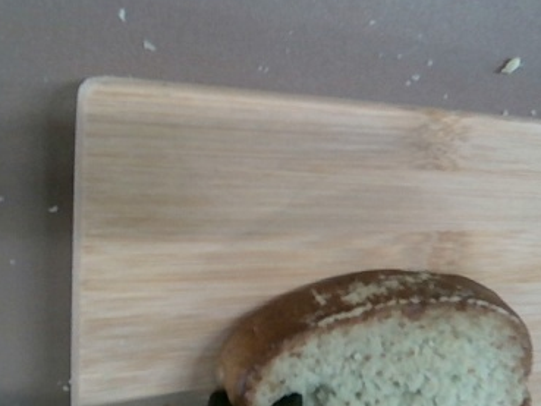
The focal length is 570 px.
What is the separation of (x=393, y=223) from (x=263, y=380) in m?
0.059

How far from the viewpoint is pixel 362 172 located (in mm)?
159

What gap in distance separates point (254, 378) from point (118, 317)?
0.038 metres

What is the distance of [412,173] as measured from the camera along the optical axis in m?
0.165

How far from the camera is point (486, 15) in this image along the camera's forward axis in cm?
17.6

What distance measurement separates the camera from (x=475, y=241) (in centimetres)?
17.9

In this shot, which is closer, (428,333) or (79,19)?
(79,19)

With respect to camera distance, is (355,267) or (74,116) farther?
(355,267)

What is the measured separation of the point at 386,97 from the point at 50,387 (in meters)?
0.128

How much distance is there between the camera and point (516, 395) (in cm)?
17.4

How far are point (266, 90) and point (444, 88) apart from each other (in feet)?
0.198

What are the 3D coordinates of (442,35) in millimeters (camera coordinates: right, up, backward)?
(53, 51, -172)

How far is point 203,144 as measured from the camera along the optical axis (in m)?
0.142

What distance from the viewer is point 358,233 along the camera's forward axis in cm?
16.3

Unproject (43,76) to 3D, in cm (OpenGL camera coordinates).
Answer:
(-5.4, 3.0, -13.8)

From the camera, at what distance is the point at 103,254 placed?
14.1 cm

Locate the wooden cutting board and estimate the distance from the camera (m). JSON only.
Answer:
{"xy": [263, 188], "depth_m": 0.150}

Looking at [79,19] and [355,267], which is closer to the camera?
[79,19]
